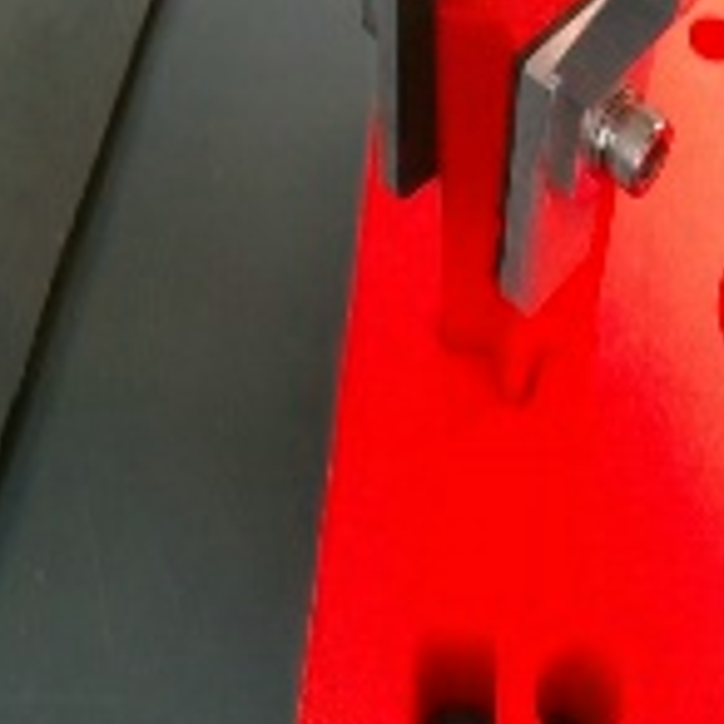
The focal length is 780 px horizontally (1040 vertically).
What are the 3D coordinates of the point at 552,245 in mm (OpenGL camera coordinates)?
(33, 15, -133)

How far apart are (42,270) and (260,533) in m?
0.107

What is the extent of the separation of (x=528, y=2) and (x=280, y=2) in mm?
220

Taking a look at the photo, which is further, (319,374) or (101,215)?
(101,215)

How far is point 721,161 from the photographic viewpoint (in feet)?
0.669

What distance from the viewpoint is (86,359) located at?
0.881ft

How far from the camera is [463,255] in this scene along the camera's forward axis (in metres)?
0.162

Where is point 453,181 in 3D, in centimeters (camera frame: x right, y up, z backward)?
(1.8, 2.6, -15.0)

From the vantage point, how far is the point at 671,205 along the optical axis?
0.200 meters

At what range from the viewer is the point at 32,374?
0.270m

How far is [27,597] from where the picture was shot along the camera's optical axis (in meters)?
0.236

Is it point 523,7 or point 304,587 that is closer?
point 523,7

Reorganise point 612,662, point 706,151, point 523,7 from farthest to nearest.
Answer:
1. point 706,151
2. point 612,662
3. point 523,7

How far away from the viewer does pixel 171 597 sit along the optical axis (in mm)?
230

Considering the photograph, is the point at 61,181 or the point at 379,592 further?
the point at 61,181

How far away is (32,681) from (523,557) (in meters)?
0.144

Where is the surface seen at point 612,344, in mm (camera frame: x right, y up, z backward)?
(61, 3, -185)

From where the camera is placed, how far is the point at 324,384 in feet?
0.827

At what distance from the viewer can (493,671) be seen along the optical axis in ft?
0.540

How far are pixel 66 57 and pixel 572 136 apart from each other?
240 millimetres

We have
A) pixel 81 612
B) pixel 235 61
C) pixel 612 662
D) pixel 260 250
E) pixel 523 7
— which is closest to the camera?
pixel 523 7

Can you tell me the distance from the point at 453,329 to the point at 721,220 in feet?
0.252

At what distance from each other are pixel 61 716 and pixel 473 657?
122 mm
